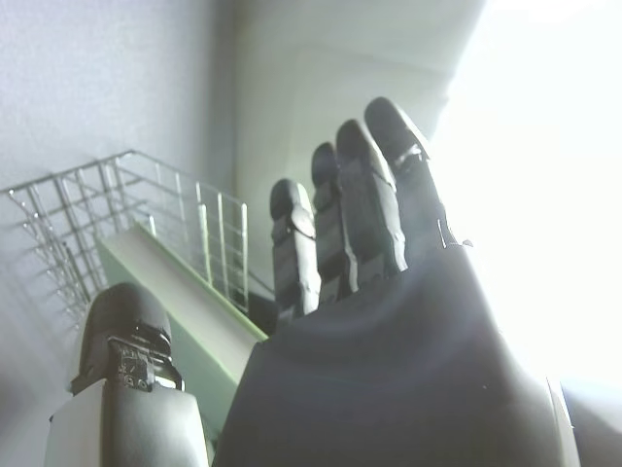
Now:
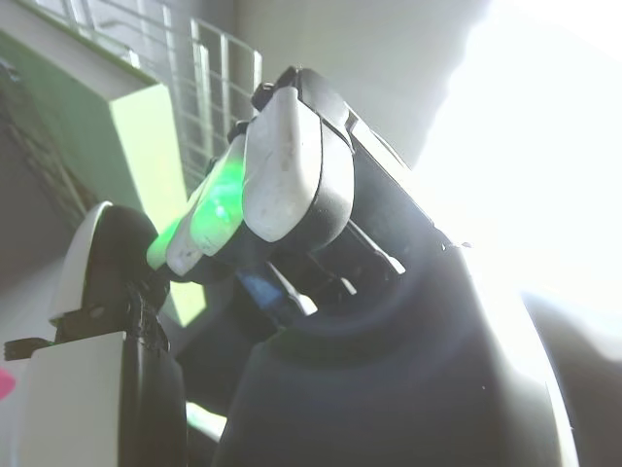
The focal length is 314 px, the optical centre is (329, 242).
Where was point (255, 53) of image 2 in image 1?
[243, 205]
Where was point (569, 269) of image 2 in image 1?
[559, 345]
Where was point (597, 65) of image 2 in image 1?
[528, 173]
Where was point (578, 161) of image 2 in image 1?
[536, 248]
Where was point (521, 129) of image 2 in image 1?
[479, 226]
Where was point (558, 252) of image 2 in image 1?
[544, 329]
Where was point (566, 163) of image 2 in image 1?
[526, 250]
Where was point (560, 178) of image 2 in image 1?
[524, 263]
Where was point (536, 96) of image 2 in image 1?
[485, 200]
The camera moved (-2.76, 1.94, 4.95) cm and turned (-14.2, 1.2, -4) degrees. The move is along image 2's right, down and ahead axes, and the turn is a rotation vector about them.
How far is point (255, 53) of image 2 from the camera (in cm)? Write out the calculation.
Same point in image 1: (243, 205)
Lens distortion: small
With the camera's turn undone = (243, 205) rotated by (14.2, -1.2, 4) degrees = (236, 115)
Disparity in y = 115 - 53 = 62 px
Pixels from centre = 115 - 242 = -127 px
Depth = (focal length * move down - pixels from centre * move ahead) / disparity = (314 * 1.94 - (-127) * 4.95) / 62 = (609.16 - (-628.65)) / 62 = 1237.81 / 62 = 20.0 cm
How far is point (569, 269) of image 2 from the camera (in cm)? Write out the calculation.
Same point in image 1: (559, 345)
Lens distortion: small
With the camera's turn undone = (559, 345) rotated by (14.2, -1.2, 4) degrees = (533, 277)
Disparity in x = 533 - 569 = -36 px
Pixels from centre = 533 - 329 = 204 px
Depth = (focal length * move right - pixels from centre * move ahead) / disparity = (314 * (-2.76) - 204 * 4.95) / (-36) = (-866.64 - 1009.8) / (-36) = -1876.44 / (-36) = 52.1 cm
